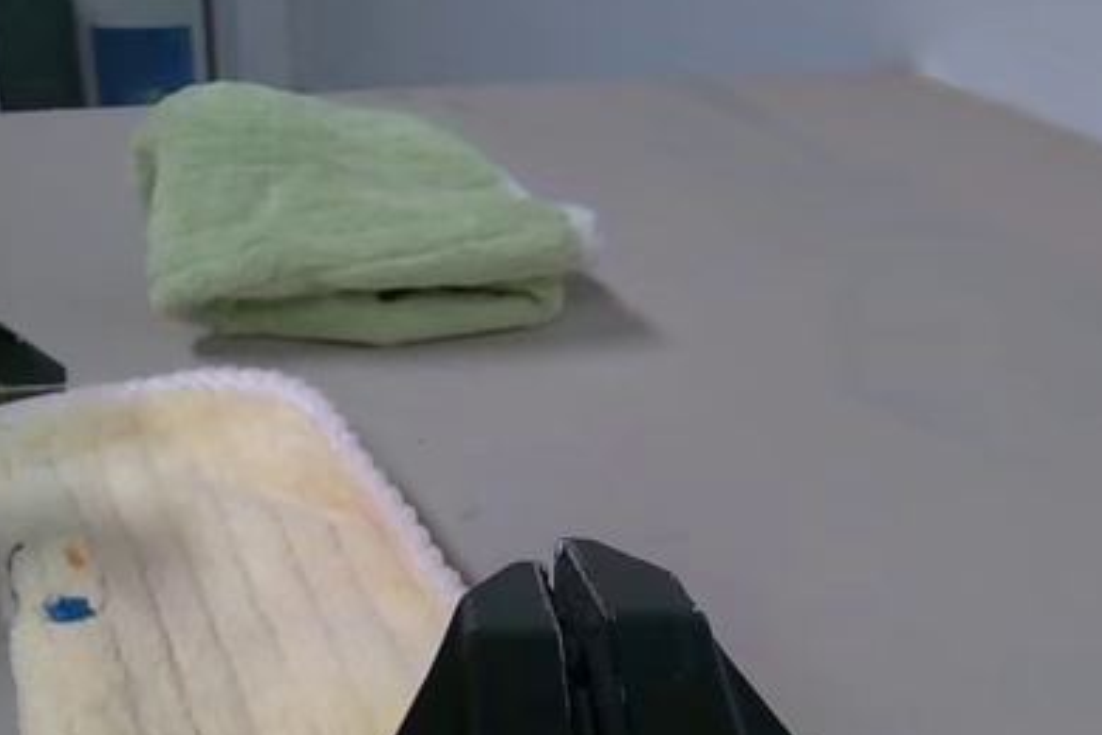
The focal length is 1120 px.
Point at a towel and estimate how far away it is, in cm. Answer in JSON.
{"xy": [309, 216], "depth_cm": 39.4}
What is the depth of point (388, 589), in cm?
27.7
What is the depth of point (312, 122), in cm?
44.1
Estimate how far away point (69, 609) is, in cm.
26.4
